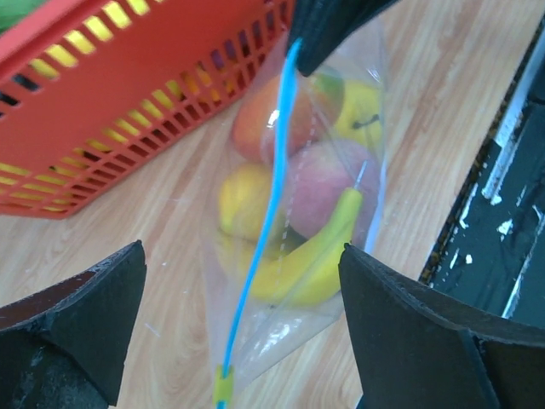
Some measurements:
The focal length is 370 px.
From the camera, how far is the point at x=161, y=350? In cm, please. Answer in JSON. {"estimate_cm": 38}
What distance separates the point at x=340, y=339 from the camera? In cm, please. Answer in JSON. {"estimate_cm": 35}
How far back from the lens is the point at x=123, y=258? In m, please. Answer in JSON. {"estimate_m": 0.12}
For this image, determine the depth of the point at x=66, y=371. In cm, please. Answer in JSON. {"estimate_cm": 8}
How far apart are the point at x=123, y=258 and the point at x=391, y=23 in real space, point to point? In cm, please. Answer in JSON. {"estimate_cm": 42}
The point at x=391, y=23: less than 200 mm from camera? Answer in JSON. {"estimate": false}
